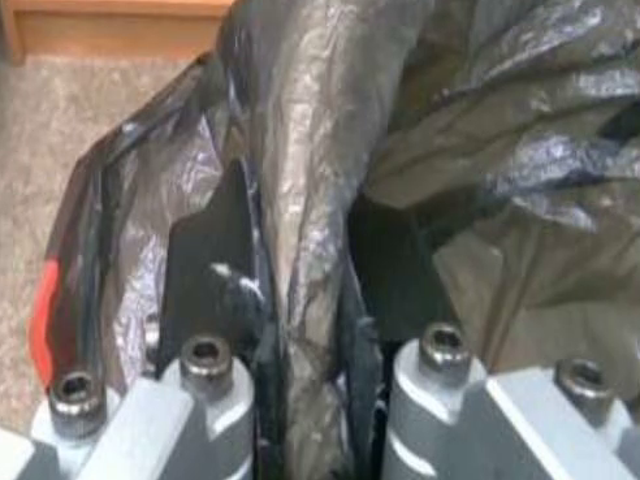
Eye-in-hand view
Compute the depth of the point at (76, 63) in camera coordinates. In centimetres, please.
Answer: about 65.2 centimetres
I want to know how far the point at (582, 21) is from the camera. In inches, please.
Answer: about 8.1 inches
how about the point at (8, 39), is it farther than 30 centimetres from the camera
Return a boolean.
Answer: true
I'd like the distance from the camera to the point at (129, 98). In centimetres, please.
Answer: about 64.2 centimetres
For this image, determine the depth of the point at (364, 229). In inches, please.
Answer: about 4.9 inches
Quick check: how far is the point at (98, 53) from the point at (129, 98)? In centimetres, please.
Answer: about 6.0 centimetres
